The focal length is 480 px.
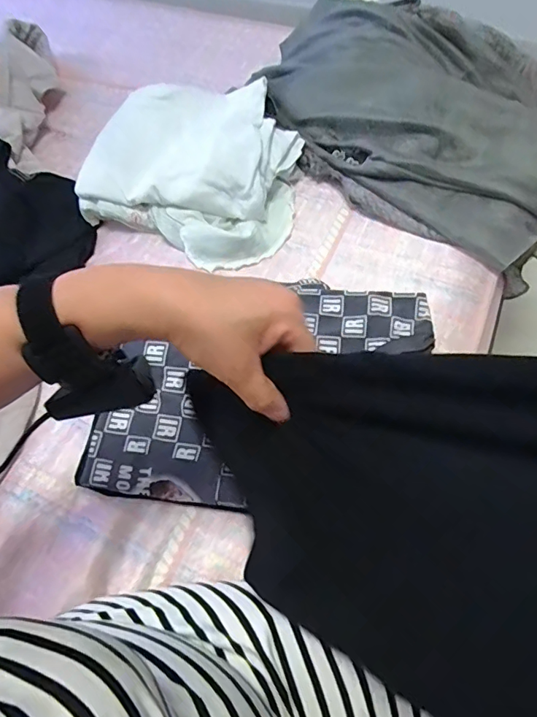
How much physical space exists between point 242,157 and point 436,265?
304 millimetres

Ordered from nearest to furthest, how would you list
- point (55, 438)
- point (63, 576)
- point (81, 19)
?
point (63, 576) → point (55, 438) → point (81, 19)

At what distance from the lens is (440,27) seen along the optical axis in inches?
27.49

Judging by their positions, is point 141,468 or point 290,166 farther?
point 290,166

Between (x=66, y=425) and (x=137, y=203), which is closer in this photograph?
(x=66, y=425)

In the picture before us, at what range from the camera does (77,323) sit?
0.273m

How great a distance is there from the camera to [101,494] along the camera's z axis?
53.4 cm

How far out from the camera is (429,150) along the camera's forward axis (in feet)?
2.231

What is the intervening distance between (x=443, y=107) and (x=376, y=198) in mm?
160

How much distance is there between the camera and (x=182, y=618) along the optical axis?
0.405 meters

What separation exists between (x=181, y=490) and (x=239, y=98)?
58.1cm

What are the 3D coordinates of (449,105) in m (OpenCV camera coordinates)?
(0.256, -0.358, 0.675)

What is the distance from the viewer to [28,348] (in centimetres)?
27.3

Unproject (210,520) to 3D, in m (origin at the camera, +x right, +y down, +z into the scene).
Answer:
(-0.064, 0.178, 0.525)

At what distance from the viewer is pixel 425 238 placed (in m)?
0.662

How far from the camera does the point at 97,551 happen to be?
509 millimetres

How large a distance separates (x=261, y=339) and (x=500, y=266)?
458 mm

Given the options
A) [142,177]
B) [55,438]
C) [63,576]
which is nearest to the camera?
[63,576]

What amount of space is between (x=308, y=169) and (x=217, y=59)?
0.338 m

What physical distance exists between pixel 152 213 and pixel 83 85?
0.393m

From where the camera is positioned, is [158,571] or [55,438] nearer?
[158,571]

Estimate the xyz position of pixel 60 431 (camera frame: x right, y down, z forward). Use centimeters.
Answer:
(-25.0, 8.8, 57.5)

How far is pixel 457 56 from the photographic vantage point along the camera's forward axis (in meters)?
0.703
